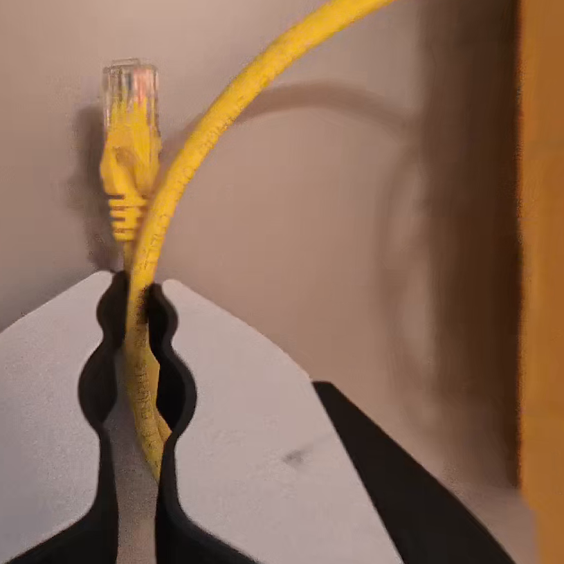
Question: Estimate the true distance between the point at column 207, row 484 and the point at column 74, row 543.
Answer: Approx. 0.8 inches.

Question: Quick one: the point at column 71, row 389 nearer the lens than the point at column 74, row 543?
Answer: No.

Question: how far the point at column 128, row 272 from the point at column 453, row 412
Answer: Approx. 5.3 inches.

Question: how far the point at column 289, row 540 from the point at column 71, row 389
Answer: Approx. 1.6 inches.

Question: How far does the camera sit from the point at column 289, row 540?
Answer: Approx. 2.7 inches.

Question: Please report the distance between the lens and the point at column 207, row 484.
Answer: Approx. 2.9 inches.

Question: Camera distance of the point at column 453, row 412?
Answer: Approx. 8.4 inches.

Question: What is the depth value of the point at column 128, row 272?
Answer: Approx. 5.2 inches.

